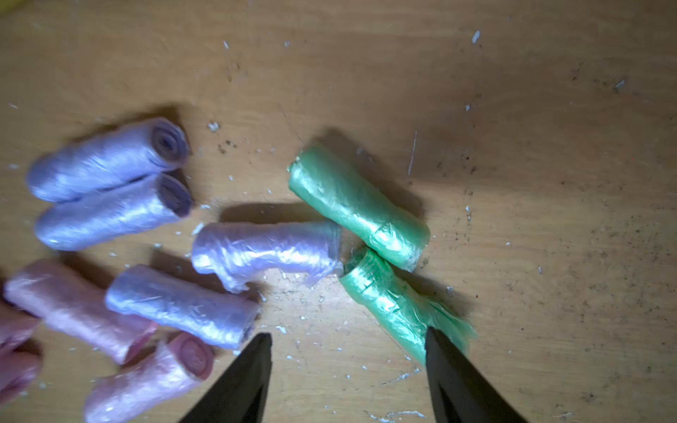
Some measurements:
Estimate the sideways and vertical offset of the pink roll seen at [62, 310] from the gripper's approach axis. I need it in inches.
8.7 in to the left, 2.4 in down.
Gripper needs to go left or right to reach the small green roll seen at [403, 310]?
Right.
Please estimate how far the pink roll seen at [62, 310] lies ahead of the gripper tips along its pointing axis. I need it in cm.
About 6.8 cm.
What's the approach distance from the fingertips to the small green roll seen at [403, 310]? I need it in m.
About 0.061 m.
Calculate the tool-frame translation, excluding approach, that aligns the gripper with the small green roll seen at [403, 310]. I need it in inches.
1.7 in to the right, 2.0 in down.
